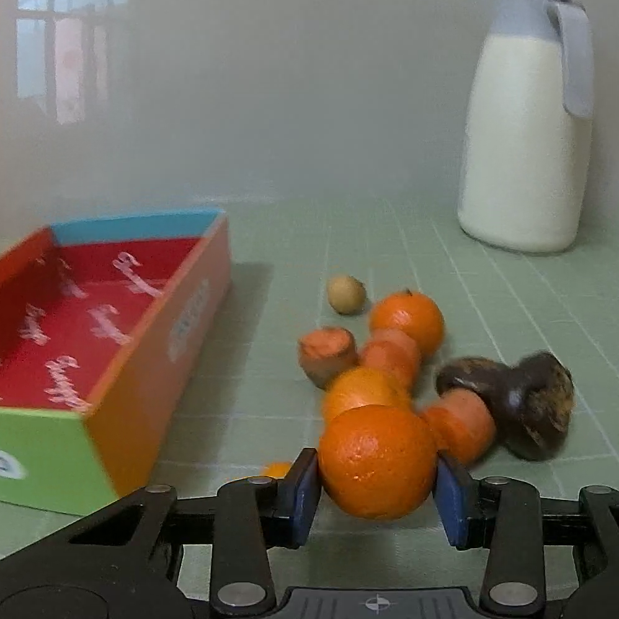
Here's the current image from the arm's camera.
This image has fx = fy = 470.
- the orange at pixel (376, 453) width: 3.6 centimeters
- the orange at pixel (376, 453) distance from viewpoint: 13.2 centimeters
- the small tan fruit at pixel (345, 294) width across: 2.6 centimeters
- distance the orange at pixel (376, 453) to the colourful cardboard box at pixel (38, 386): 22.4 centimeters
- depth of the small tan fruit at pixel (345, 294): 30.5 centimeters
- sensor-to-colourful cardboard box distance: 22.4 centimeters
